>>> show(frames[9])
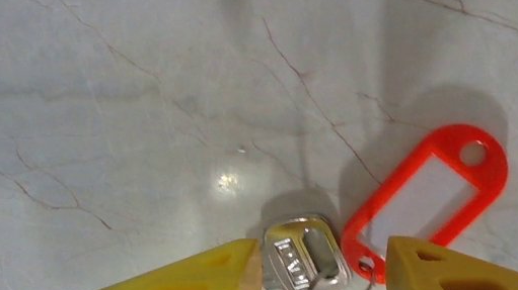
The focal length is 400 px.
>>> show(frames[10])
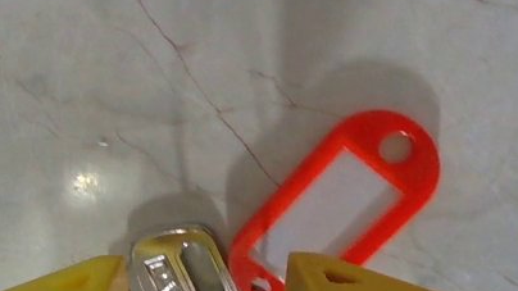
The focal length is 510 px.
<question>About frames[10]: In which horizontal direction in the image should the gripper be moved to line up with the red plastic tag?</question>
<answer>Right</answer>
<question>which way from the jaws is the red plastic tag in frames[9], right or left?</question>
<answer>Right</answer>
